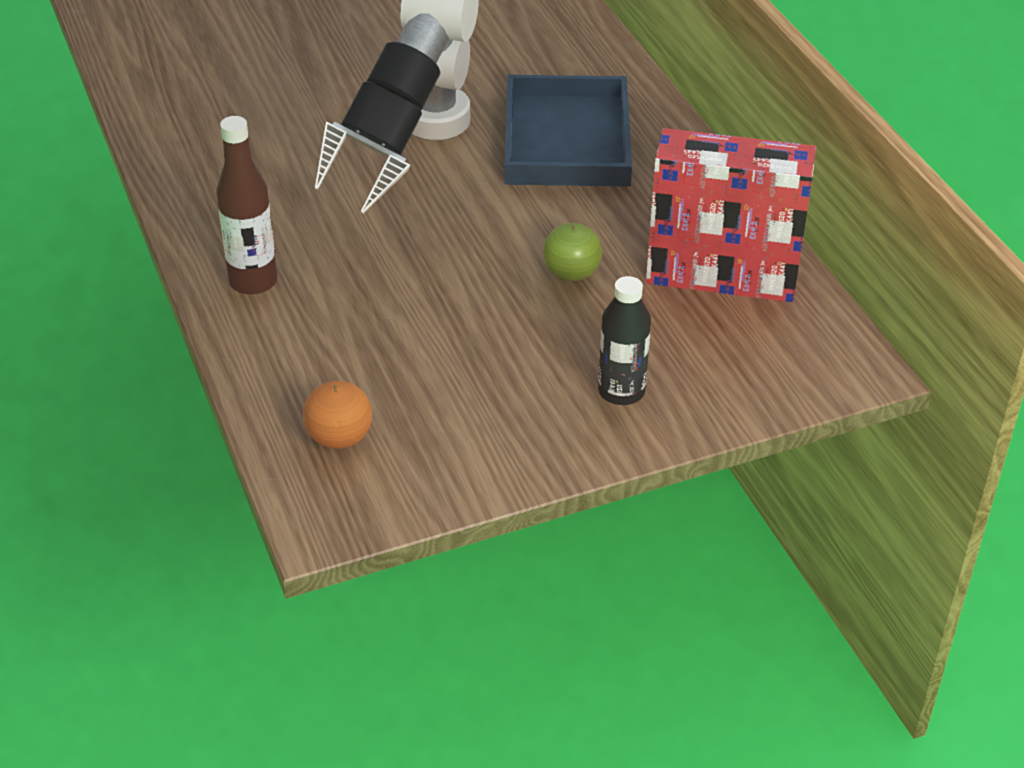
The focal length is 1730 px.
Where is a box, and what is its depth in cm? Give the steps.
Pixel: (729, 214)
Opposite edges: (719, 292), (737, 137)
Size in the image = sqrt((737 - 719)**2 + (292 - 137)**2) = 156 px
Physical size ~ 19.8 cm
Distance from the camera = focal length * physical size / size in the image = 1730 * 19.8 / 156 = 219.6 cm
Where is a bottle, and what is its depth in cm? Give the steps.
Pixel: (624, 345)
Opposite edges: (601, 339), (648, 342)
Size in the image = sqrt((648 - 601)**2 + (342 - 339)**2) = 47 px
Physical size ~ 5.2 cm
Distance from the camera = focal length * physical size / size in the image = 1730 * 5.2 / 47 = 191.4 cm
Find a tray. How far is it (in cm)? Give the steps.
Pixel: (567, 131)
Opposite edges: (506, 129), (629, 131)
Size in the image = sqrt((629 - 506)**2 + (131 - 129)**2) = 123 px
Physical size ~ 16.9 cm
Distance from the camera = focal length * physical size / size in the image = 1730 * 16.9 / 123 = 237.7 cm
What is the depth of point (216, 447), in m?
2.95
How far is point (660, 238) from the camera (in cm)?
208.2
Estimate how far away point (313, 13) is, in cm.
258.9
